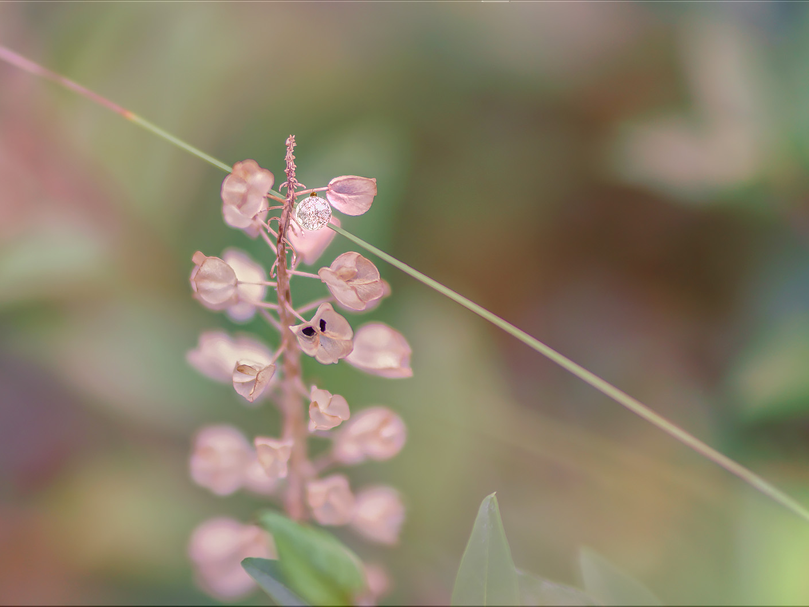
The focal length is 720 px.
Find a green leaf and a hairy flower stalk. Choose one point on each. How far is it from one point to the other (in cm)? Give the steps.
Green leaf: pixel (314, 562), depth ≈ 4.7 cm
Hairy flower stalk: pixel (290, 357), depth ≈ 4.8 cm
Offset across the image ≈ 1.3 cm
Depth offset = 4.8 − 4.7 = 0.1 cm
Straight-line distance = √(offset across the image² + depth offset²) = √(1.3² + 0.1²) = 1.3 cm
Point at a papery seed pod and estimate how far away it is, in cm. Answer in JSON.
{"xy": [227, 555], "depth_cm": 5.7}
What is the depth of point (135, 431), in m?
0.09
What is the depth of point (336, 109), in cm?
9.2
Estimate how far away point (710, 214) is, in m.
0.09
